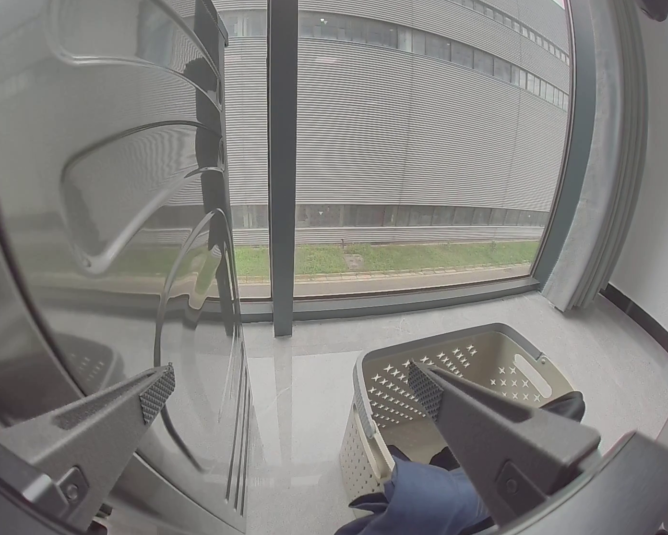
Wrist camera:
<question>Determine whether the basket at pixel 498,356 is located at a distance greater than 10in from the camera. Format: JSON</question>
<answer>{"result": true}</answer>
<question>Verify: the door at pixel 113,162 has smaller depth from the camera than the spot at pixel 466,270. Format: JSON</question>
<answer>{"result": true}</answer>
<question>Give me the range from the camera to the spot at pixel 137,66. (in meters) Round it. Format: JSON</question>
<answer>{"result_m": 0.08}</answer>
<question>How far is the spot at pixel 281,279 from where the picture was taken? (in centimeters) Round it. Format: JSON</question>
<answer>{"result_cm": 76}</answer>
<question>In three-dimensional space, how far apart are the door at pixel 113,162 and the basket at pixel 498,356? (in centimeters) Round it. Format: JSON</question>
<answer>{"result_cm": 68}</answer>
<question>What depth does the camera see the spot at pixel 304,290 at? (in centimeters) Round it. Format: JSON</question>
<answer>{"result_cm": 100}</answer>
